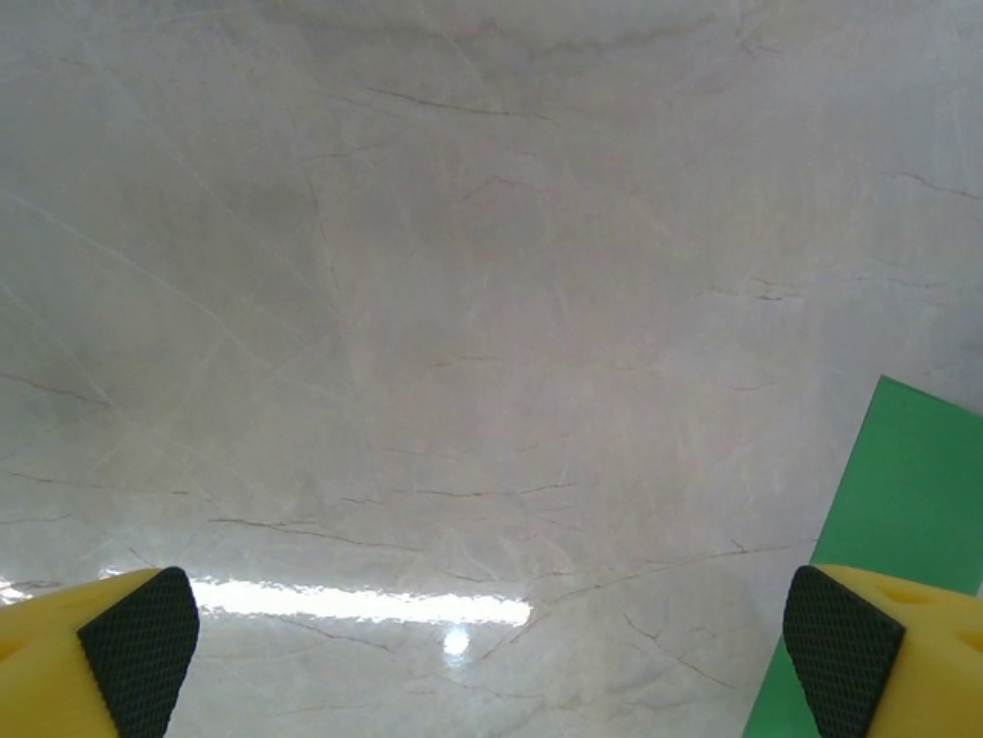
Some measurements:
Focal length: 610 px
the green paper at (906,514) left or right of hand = right
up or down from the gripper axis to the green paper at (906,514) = down
